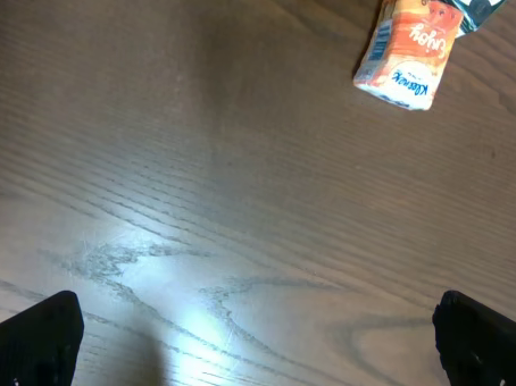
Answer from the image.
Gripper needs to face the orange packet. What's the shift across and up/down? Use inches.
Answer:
right 3.9in and up 1.1in
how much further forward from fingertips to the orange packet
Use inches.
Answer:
7.4in
